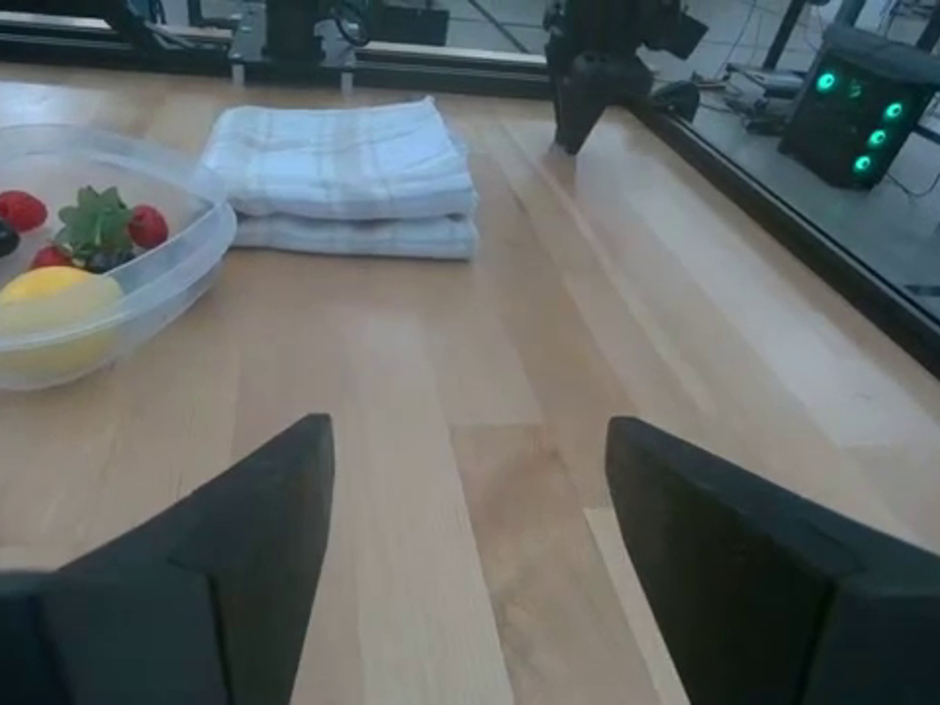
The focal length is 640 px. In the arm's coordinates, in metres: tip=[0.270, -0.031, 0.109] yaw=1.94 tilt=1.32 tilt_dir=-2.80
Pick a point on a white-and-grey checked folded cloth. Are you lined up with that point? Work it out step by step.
White-and-grey checked folded cloth: at (343, 177)
Going straight down, the gripper lands: below the picture
Error right in the picture ~ -0.038 m
Error up in the picture ~ 0.290 m
Picture right, in the arm's axes = (cos(yaw), sin(yaw)) = (cos(1.94), sin(1.94)) = (-0.361, 0.933)
Picture up, in the arm's axes = (-sin(yaw), cos(yaw)) = (-0.933, -0.361)
Move = error right * picture right + error up * picture up = -0.038 * (-0.361, 0.933) + 0.290 * (-0.933, -0.361) = (-0.257, -0.140) m
New position = tip + move = (0.270, -0.031) + (-0.257, -0.140) = (0.013, -0.171) m
Distance to move = sqrt((-0.257)**2 + (-0.140)**2) = 0.293 m
Lined up (within 0.02 m)? 0.293 >= 0.02, so no
